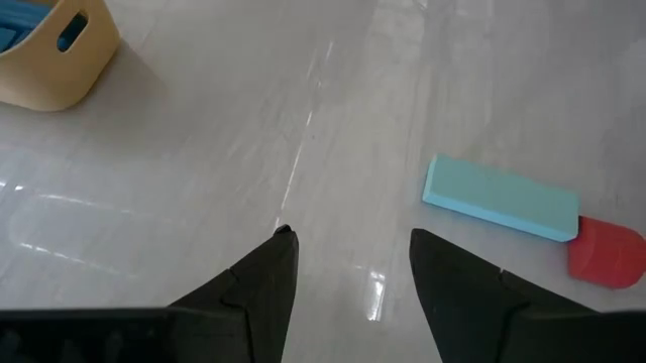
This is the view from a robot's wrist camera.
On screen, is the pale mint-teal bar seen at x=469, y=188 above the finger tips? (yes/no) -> Yes.
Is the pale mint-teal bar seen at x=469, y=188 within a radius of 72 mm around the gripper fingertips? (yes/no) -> no
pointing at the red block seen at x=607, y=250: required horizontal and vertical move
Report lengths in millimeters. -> 149 mm to the right and 42 mm down in the gripper frame.
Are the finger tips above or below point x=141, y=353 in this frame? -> In the frame, the finger tips are above point x=141, y=353.
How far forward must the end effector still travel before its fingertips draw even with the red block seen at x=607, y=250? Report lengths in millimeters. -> Roughly 63 mm.
